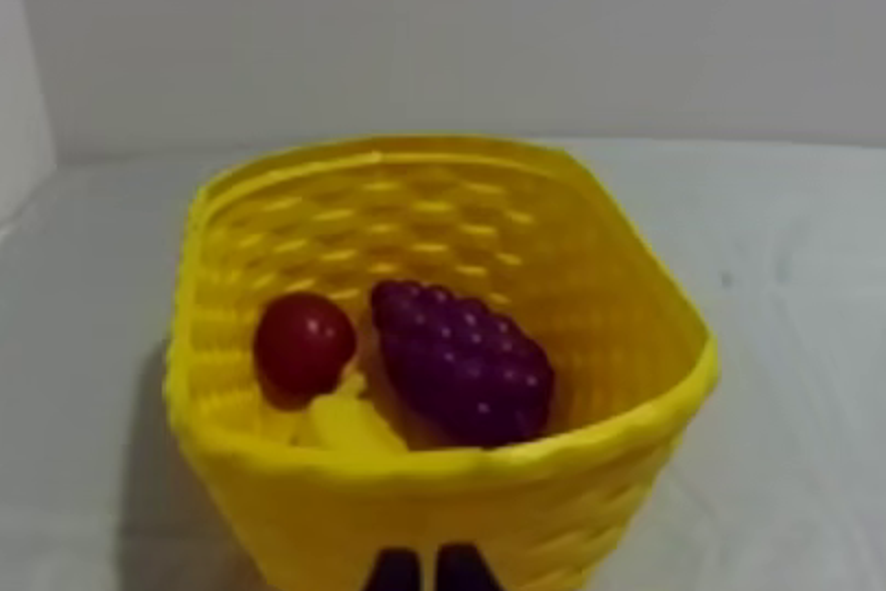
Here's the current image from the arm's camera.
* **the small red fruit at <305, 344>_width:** 2 inches
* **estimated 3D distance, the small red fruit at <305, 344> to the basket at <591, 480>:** 8 inches
